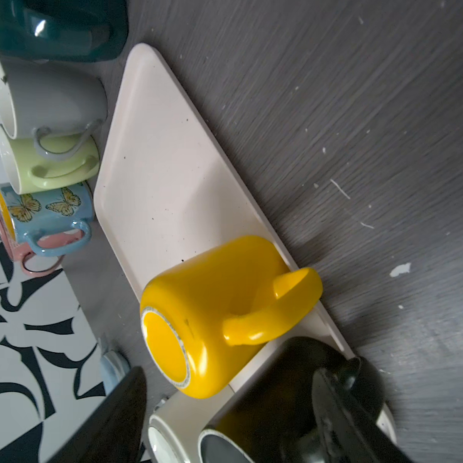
**Question:** Toward which side of the frame must the yellow ceramic mug at (226, 301) be moved to get to the blue butterfly mug at (46, 213)? Say left or right.
**Answer:** Left.

**Question:** Against the blue butterfly mug at (46, 213), is the yellow ceramic mug at (226, 301) farther from or nearer to the camera? Reply farther or closer.
**Answer:** Closer.

**Question:** If the robot picked up the blue butterfly mug at (46, 213), which way would it have to carry it in the image to reach the yellow ceramic mug at (226, 301), down or up?
**Answer:** Down.

**Question:** Is the yellow ceramic mug at (226, 301) too wide to fit in the gripper, which opens to 0.1 meters? Write 1 for yes and 0 for no.
**Answer:** 0

